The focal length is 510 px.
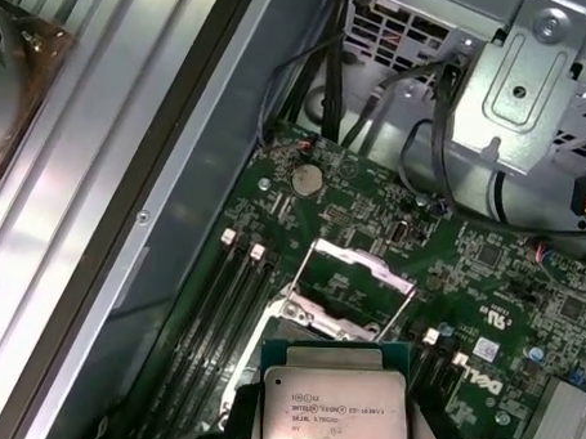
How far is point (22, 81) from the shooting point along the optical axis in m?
0.349

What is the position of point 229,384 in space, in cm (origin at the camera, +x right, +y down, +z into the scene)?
(-4.0, 10.4, 32.4)

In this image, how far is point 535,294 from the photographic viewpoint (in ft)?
1.051

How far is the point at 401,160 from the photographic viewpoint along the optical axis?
0.283 m

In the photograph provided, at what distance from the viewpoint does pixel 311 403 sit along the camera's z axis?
14.9 centimetres

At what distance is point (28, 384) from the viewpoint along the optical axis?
7.08 inches

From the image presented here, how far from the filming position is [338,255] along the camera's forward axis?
0.324 meters

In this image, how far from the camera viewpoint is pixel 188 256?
1.023ft

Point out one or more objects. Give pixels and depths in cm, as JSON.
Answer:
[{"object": "cpu", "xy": [329, 422], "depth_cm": 14.8}]

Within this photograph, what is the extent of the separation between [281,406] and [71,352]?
8.2cm

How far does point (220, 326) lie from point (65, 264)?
0.414 ft

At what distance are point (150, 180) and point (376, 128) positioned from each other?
0.201 metres

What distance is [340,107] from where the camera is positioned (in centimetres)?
34.1

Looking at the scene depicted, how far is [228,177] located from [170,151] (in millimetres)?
132

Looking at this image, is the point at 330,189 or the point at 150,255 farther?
the point at 330,189

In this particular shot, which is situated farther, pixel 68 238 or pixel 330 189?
pixel 68 238

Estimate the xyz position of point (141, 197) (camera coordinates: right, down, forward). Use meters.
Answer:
(-0.055, -0.008, 0.182)

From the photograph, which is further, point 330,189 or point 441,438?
point 330,189
